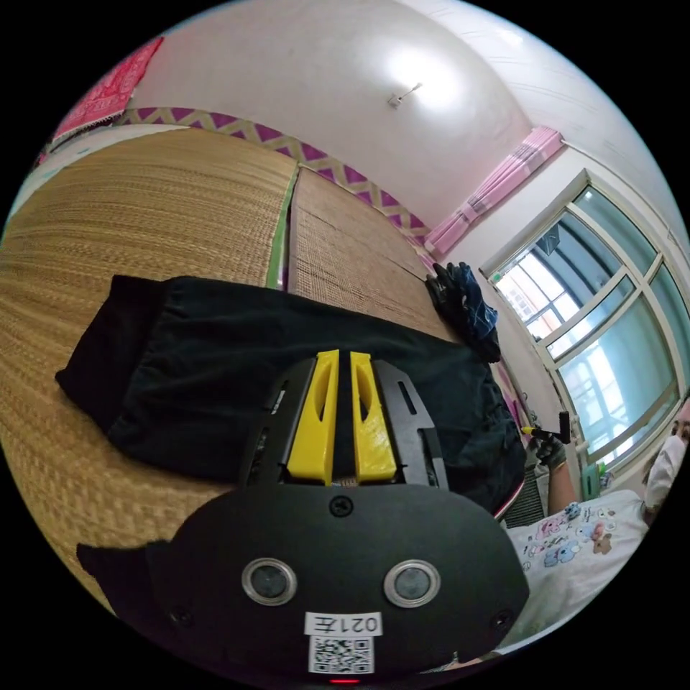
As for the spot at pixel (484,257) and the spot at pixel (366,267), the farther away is the spot at pixel (484,257).
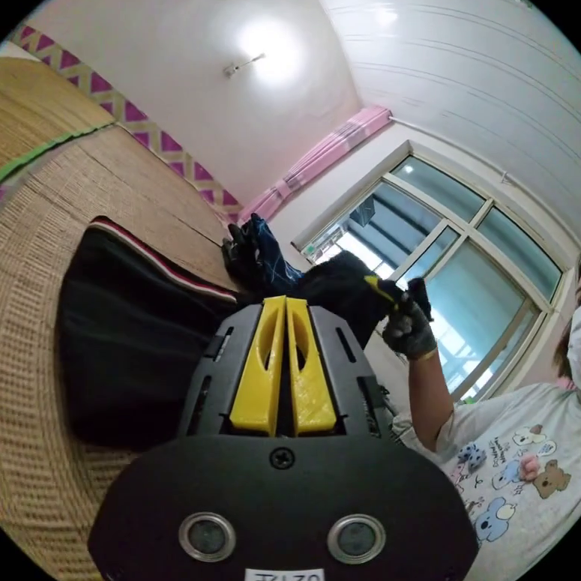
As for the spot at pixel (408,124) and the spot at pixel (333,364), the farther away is the spot at pixel (408,124).
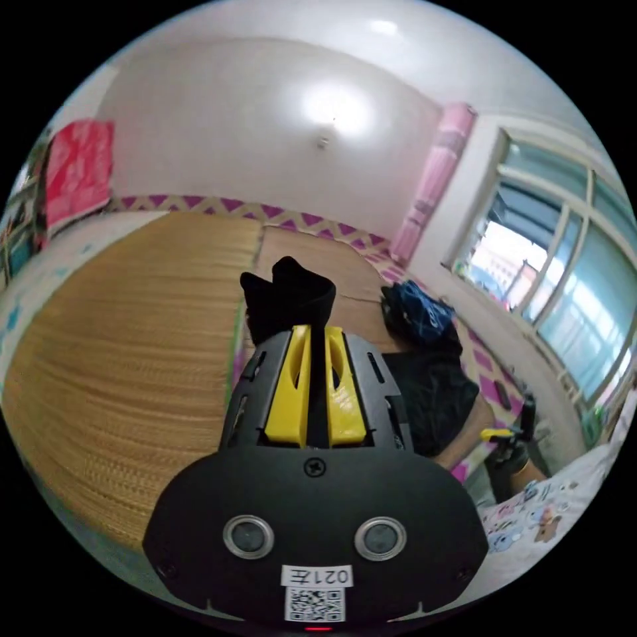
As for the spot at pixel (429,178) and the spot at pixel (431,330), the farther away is the spot at pixel (429,178).
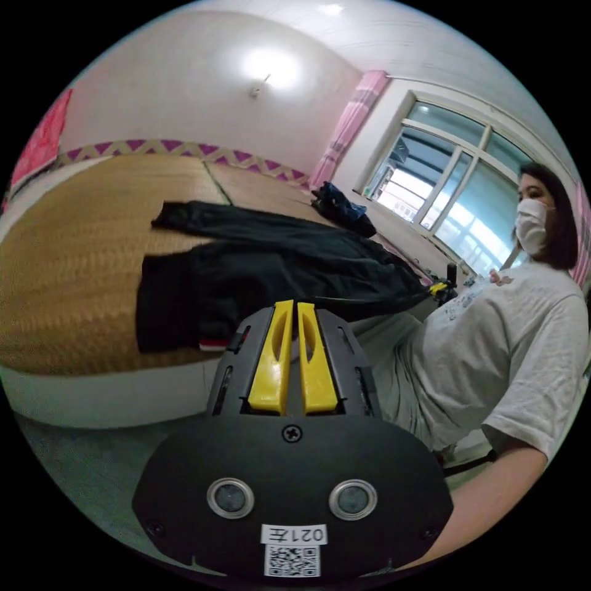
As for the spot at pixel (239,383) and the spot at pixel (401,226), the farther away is the spot at pixel (401,226).
